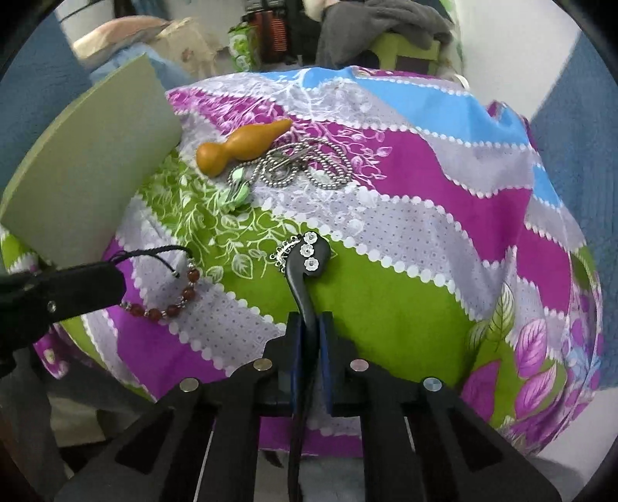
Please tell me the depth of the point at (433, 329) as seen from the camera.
I'd say 11.3 cm.
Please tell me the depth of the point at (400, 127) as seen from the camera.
I'd say 16.3 cm.
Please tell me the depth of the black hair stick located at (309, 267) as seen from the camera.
I'd say 12.7 cm.
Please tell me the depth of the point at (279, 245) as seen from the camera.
I'd say 14.2 cm.
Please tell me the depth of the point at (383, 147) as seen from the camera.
I'd say 17.1 cm.
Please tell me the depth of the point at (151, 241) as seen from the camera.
I'd say 14.0 cm.
